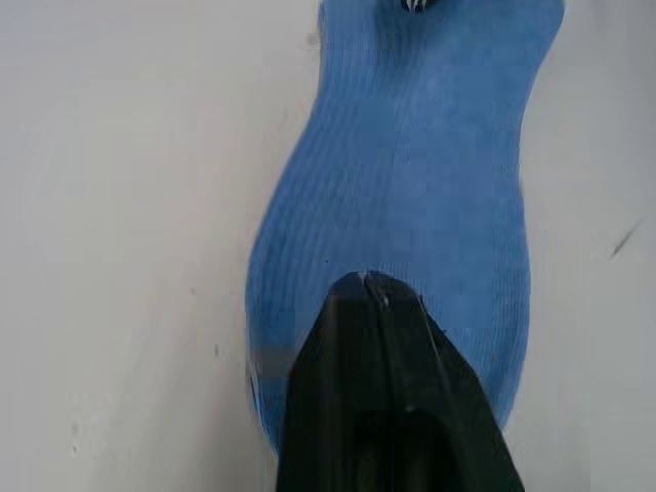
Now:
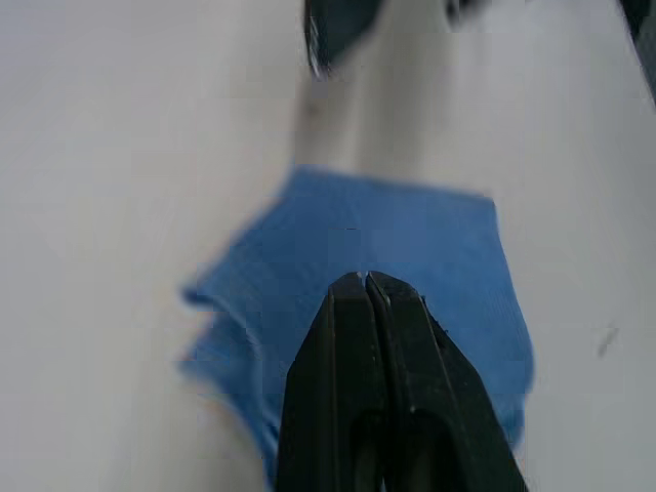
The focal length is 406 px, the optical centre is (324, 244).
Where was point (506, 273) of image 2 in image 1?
[514, 161]
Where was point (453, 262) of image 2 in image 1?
[455, 145]
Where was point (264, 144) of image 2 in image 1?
[252, 45]
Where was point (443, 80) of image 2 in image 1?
out of view
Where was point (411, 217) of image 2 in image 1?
[408, 100]
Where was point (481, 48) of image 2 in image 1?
out of view
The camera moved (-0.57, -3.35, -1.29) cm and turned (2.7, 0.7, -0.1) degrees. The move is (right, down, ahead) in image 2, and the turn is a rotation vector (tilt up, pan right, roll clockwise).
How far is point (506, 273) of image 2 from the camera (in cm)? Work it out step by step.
Match in image 1: (514, 161)
Lens distortion: small
With the camera's turn undone = (514, 161) rotated by (-2.7, -0.7, 0.1) degrees = (507, 181)
Shift in y = 181 − 273 = -92 px
Pixels from centre = 181 − 244 = -63 px
Depth = (focal length × move down − pixels from centre × move ahead) ÷ shift = (406 × (-3.35) − (-63) × (-1.29)) ÷ (-92) = (-1360.1 − 81.27) ÷ (-92) = -1441.37 ÷ (-92) = 15.7 cm
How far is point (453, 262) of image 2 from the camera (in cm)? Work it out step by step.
Match in image 1: (455, 145)
Lens distortion: small
With the camera's turn undone = (455, 145) rotated by (-2.7, -0.7, 0.1) degrees = (448, 166)
Shift in y = 166 − 262 = -96 px
Pixels from centre = 166 − 244 = -78 px
Depth = (focal length × move down − pixels from centre × move ahead) ÷ shift = (406 × (-3.35) − (-78) × (-1.29)) ÷ (-96) = (-1360.1 − 100.62) ÷ (-96) = -1460.72 ÷ (-96) = 15.2 cm
